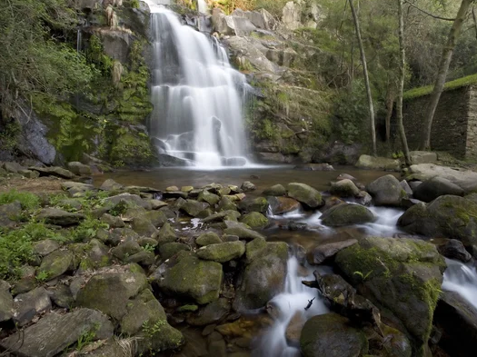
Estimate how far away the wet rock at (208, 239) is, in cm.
376.6
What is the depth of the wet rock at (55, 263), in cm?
282.6
